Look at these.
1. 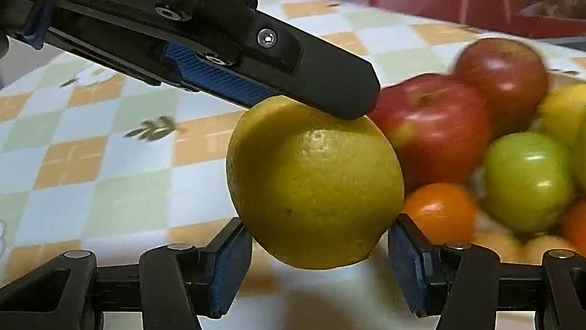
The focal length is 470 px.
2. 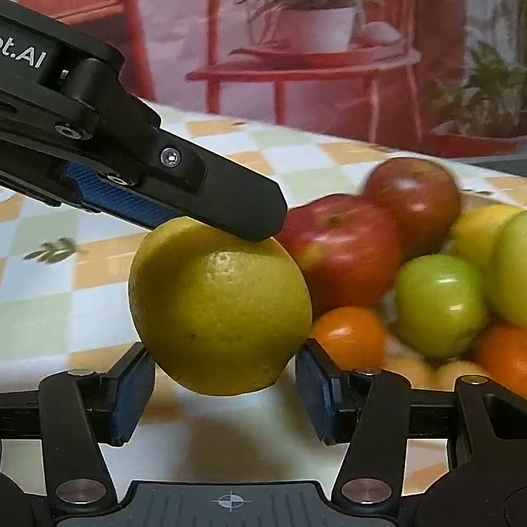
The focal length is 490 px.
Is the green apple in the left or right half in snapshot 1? right
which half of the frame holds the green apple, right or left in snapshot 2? right
